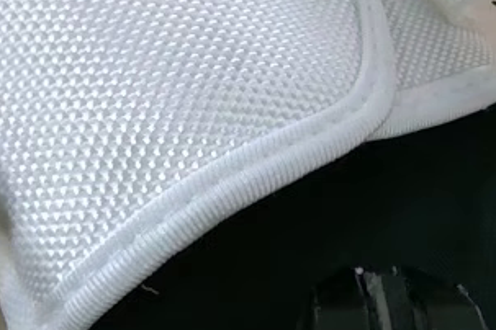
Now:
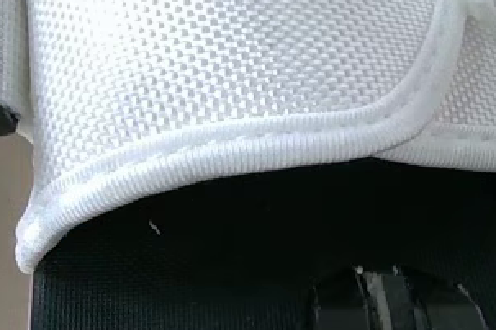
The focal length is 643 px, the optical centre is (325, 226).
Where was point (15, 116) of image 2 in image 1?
moved
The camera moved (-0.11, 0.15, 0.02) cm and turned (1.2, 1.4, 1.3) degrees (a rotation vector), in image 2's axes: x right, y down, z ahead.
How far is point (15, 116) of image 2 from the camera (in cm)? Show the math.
Same point in image 1: it moved, so can't triangulate
Estimated depth ~ 8.4 cm
